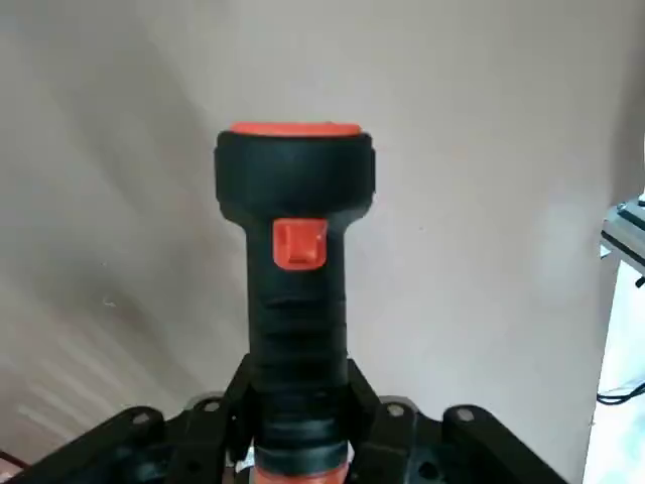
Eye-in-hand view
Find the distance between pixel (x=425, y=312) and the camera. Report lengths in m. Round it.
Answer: 0.41 meters, roughly.
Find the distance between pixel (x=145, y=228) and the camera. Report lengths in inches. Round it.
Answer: Roughly 12 inches.
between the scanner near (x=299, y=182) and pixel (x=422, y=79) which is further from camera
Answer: Pixel (x=422, y=79), it's more distant.
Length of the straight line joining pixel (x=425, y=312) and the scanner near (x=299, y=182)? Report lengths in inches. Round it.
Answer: Estimated: 13 inches.
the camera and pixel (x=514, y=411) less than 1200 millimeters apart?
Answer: yes
